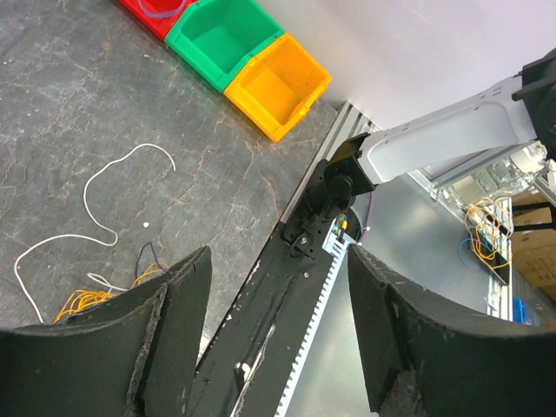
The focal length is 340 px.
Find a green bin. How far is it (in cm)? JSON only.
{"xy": [219, 34], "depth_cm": 64.3}
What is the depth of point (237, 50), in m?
0.650
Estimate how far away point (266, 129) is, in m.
0.569
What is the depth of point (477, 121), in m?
0.358
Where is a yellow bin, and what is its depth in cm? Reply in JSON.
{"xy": [276, 89], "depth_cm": 66.6}
